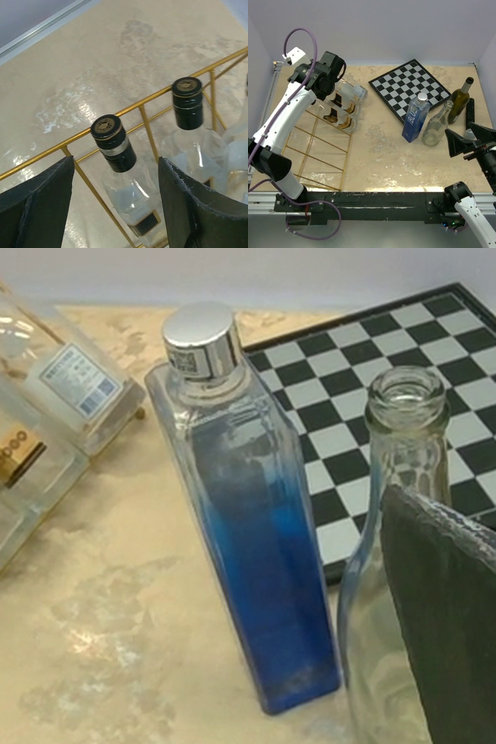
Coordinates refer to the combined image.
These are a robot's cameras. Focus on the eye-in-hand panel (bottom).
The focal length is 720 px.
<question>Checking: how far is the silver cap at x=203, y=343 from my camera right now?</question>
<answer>31.5 cm.</answer>
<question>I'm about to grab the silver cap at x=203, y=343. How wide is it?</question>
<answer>3.2 cm.</answer>
